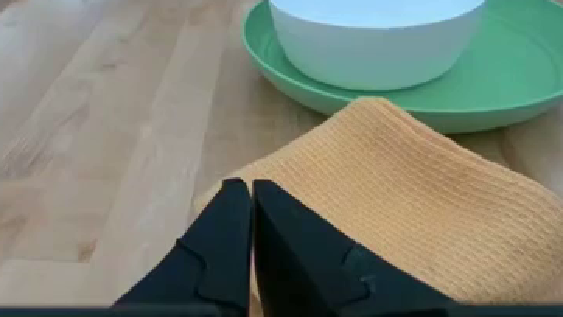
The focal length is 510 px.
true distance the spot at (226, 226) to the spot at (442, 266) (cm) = 13.4
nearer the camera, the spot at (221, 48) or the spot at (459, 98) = spot at (459, 98)
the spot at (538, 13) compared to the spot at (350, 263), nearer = spot at (350, 263)
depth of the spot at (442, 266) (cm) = 19.6
